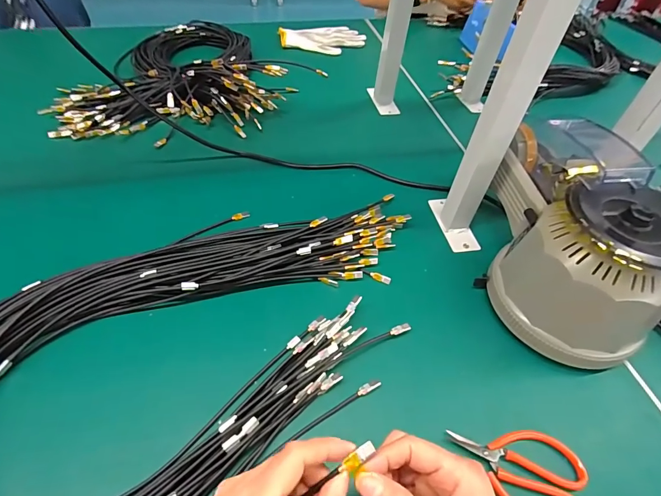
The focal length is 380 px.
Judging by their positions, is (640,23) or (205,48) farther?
(640,23)

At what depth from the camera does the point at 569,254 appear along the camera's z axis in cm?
34.4

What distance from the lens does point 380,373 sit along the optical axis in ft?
1.235

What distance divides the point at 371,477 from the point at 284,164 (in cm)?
46.3

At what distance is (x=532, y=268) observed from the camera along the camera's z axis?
406 mm

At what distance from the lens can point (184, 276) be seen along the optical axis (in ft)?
1.349

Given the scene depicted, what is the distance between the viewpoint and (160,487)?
29.8 cm

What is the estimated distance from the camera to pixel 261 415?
1.086 feet

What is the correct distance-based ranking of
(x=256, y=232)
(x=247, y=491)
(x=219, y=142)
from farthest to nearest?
(x=219, y=142)
(x=256, y=232)
(x=247, y=491)

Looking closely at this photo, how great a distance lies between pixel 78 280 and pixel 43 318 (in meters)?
0.047

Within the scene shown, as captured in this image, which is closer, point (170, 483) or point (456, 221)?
point (170, 483)

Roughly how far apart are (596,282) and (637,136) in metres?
0.239

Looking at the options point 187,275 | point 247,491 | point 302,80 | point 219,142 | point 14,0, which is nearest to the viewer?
point 247,491

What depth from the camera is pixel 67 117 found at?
638mm

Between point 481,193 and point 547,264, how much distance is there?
116 mm

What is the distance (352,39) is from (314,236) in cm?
66.7

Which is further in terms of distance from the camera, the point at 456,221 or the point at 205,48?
the point at 205,48

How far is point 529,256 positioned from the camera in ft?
1.328

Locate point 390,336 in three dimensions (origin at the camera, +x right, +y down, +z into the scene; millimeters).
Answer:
(63, 94, 400)

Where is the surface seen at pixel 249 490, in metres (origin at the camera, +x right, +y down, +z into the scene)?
(-0.044, 0.131, 0.205)

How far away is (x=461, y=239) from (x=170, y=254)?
36.4 centimetres

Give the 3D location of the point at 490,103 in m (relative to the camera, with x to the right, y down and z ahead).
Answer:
(0.166, -0.150, 0.393)

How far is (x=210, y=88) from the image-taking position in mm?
672
